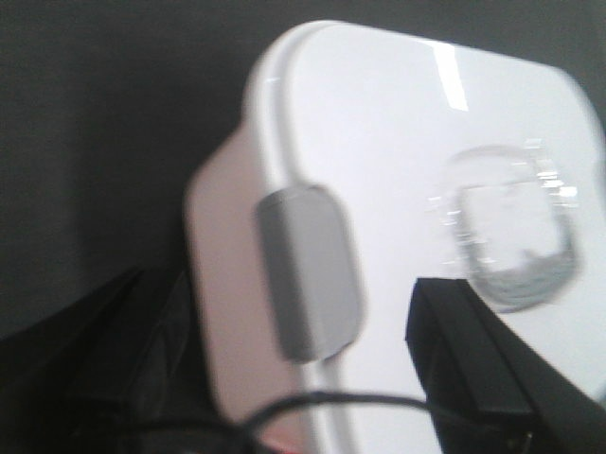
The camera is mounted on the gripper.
What's the camera depth reading for the spot at 484,341?

Looks like 8.7 cm.

The spot at 169,236 is how far from the camera?

31.7 cm.

Which is the more faraway one, the spot at 481,436 or the spot at 206,25?

the spot at 206,25

Distance from camera to the spot at 281,363: does it exceed 30 cm? Yes or no?

no

So how far away from us is the spot at 518,375 in this picture?

Roughly 7.8 cm.

